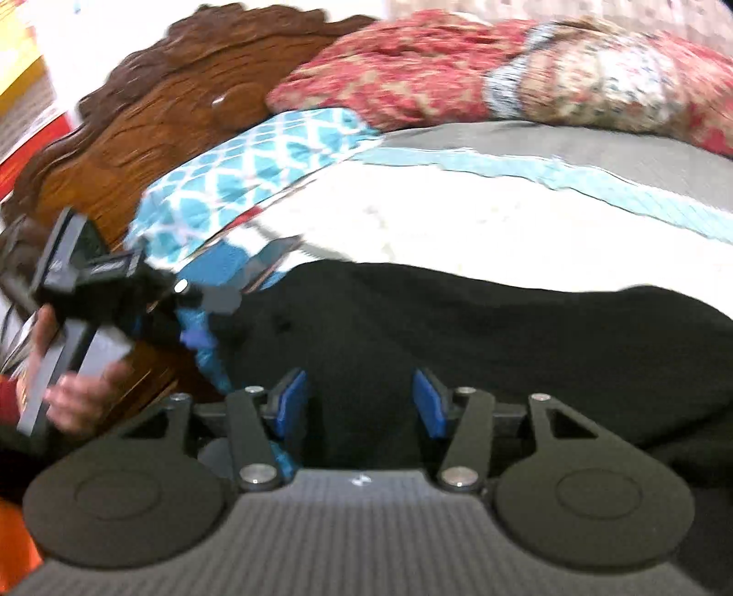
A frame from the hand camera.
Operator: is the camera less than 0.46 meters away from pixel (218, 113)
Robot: No.
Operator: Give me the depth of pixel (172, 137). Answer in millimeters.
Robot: Maybe 826 millimeters.
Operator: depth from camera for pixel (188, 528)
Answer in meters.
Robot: The depth is 0.038 meters.
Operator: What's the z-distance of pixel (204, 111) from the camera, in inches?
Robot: Estimated at 33.9 inches.
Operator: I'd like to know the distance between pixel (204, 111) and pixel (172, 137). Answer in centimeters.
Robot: approx 12.8 centimeters
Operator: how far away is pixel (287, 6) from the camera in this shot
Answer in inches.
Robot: Pixel (287, 6) sits about 35.2 inches away.
